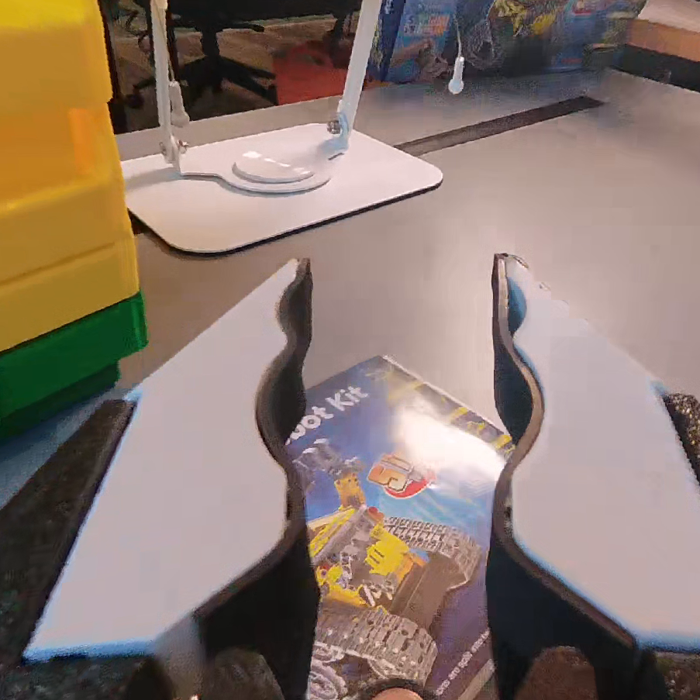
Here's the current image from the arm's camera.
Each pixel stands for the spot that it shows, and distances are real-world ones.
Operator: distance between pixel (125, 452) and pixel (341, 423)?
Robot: 19.2 centimeters.
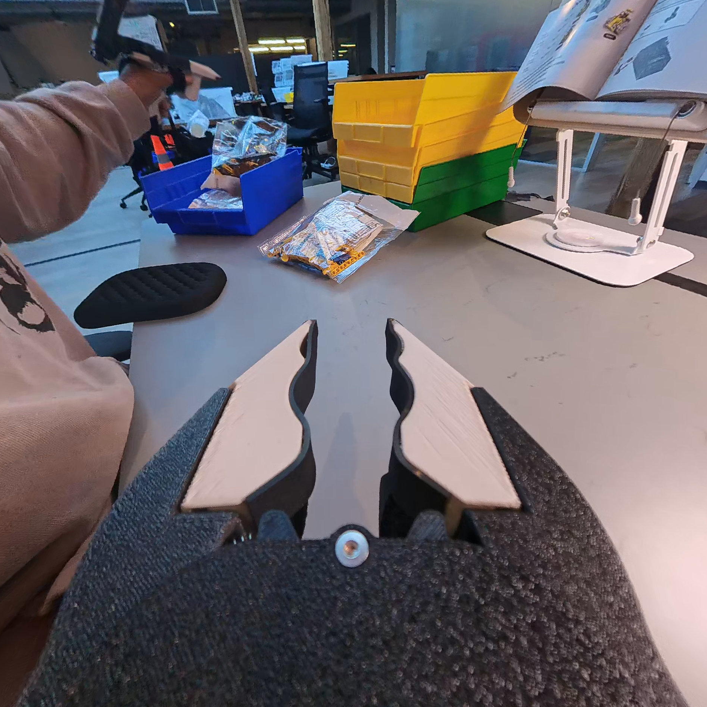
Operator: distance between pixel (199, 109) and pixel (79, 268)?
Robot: 154.1 centimeters.
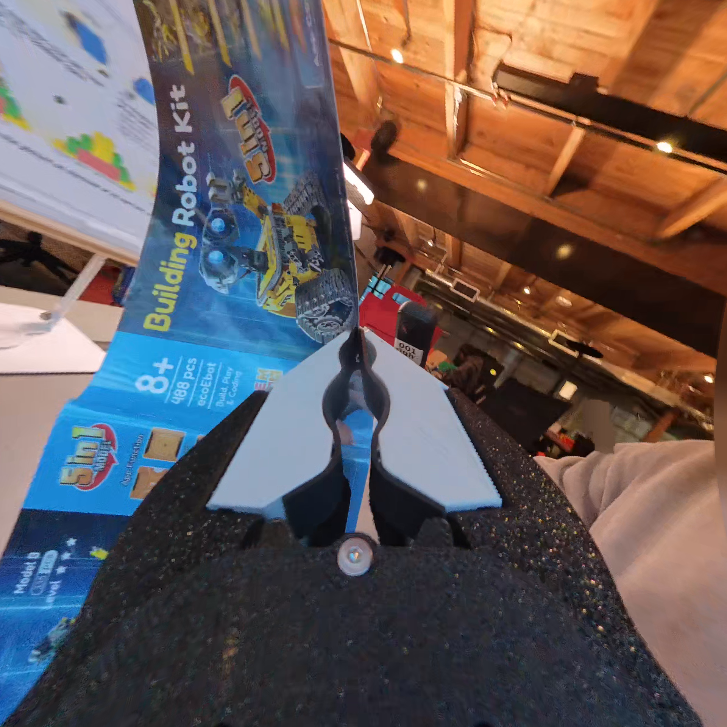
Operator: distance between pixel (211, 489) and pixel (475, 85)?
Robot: 426.6 centimeters.
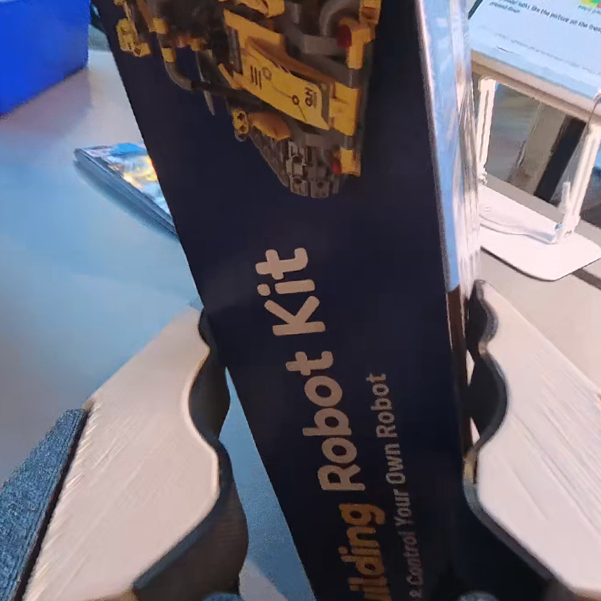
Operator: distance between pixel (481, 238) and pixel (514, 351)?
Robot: 44.3 centimeters.
